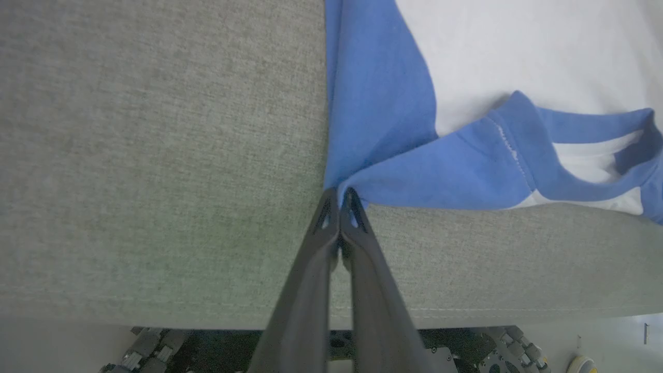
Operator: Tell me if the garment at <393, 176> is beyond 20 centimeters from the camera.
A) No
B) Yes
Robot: A)
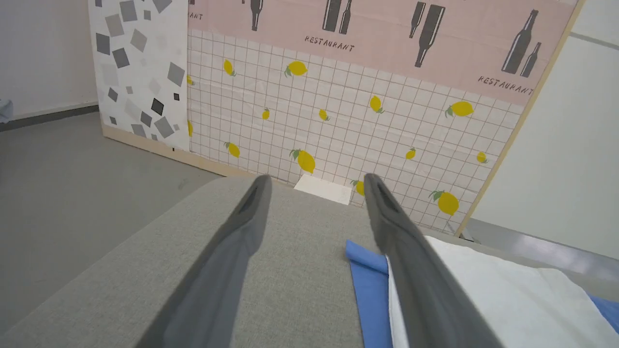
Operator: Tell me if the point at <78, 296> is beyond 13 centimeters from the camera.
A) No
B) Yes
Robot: B)
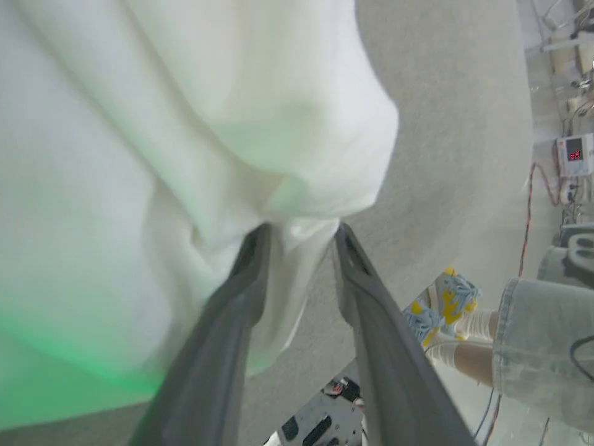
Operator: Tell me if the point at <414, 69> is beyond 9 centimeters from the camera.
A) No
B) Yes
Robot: B)
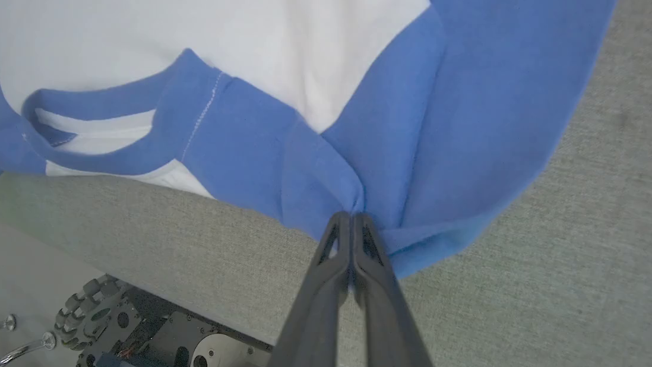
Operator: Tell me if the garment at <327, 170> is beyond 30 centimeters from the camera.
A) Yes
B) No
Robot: B)
